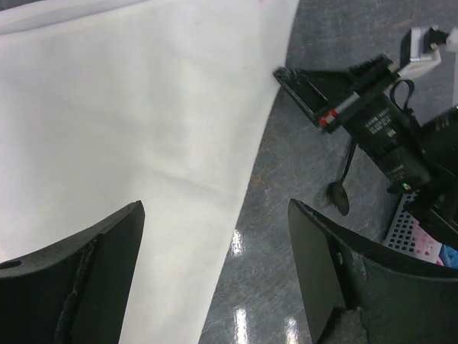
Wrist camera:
the cloth at x=118, y=96 camera range	282 mm.
sideways alignment to the cloth at x=118, y=96	93 mm left.
the spoon along-axis distance ahead of gripper	189 mm.
the spoon side relative to gripper (left/right)	Right.
